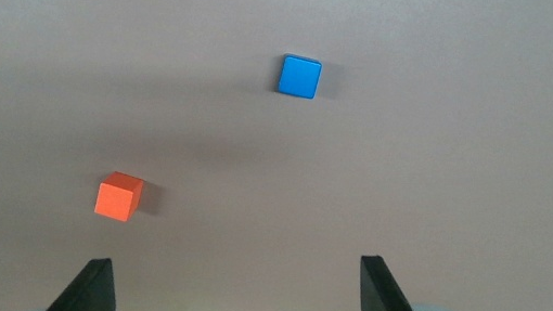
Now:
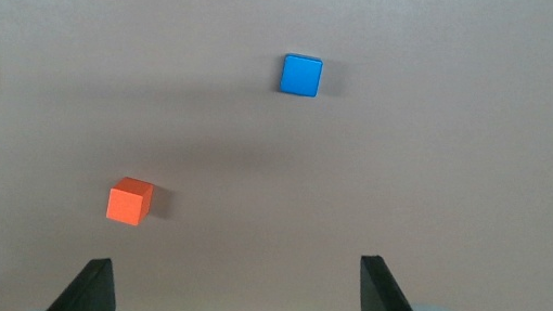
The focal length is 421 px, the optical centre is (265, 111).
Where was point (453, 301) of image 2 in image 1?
[436, 304]
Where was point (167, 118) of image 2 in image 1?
[161, 114]
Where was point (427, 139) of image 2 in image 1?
[419, 144]
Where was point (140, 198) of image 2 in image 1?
[130, 194]
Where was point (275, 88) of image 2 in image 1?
[273, 88]
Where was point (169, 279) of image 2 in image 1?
[156, 275]
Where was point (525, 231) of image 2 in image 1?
[508, 237]
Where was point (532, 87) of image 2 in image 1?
[523, 98]
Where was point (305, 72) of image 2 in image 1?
[303, 73]
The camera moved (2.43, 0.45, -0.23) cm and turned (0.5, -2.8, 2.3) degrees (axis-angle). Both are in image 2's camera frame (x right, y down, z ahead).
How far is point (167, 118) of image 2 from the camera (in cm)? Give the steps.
Match in image 1: (161, 114)
Lens distortion: small
With the camera's turn undone = (161, 114) rotated by (-0.5, 2.8, -2.3) degrees = (183, 121)
Disparity in x = 183 - 167 = 16 px
Pixels from centre = 183 - 265 = -82 px
Depth = (focal length × move right - pixels from centre × move ahead) / disparity = (421 × 2.43 - (-82) × (-0.23)) / 16 = (1023.03 - 18.86) / 16 = 1004.17 / 16 = 62.8 cm
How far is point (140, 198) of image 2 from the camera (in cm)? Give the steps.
Match in image 1: (130, 194)
Lens distortion: small
With the camera's turn undone = (130, 194) rotated by (-0.5, 2.8, -2.3) degrees = (156, 202)
Disparity in x = 156 - 140 = 16 px
Pixels from centre = 156 - 265 = -109 px
Depth = (focal length × move right - pixels from centre × move ahead) / disparity = (421 × 2.43 - (-109) × (-0.23)) / 16 = (1023.03 - 25.07) / 16 = 997.96 / 16 = 62.4 cm
